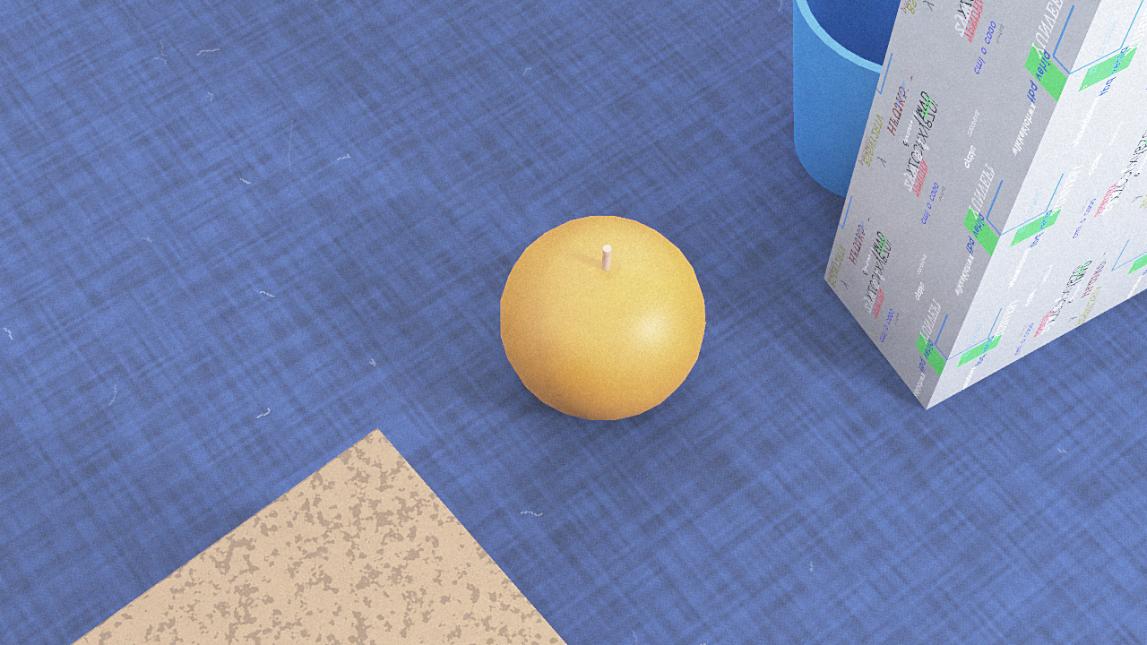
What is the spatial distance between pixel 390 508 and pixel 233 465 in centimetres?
11.4

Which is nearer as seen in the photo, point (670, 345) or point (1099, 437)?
point (670, 345)

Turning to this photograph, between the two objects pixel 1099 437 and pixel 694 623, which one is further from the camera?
pixel 1099 437

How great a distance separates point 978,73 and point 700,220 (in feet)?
0.53

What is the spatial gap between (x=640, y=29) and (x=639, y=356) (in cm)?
17.0

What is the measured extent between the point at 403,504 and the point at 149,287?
0.560ft

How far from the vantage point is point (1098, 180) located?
18.28 inches

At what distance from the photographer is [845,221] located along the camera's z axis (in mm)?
536

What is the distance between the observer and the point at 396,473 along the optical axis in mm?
438

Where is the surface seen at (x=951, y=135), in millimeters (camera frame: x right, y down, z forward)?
(101, -50, 458)

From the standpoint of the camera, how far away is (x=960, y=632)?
507 mm

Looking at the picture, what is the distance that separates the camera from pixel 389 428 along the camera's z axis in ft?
1.76

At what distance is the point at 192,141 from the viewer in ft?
1.94

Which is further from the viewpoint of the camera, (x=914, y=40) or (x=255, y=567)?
(x=914, y=40)

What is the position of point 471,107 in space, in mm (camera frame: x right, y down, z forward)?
(-36, -76, 602)

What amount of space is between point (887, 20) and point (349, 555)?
27.8cm

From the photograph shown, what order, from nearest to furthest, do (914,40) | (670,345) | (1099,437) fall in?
(914,40), (670,345), (1099,437)

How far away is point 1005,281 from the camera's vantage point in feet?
1.60

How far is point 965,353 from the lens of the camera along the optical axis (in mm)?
520

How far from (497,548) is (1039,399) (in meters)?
0.18

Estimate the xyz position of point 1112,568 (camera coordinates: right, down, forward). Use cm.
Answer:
(16.3, 7.4, 51.9)

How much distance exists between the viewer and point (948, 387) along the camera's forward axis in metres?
0.54

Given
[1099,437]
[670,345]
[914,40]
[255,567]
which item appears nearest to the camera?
[255,567]
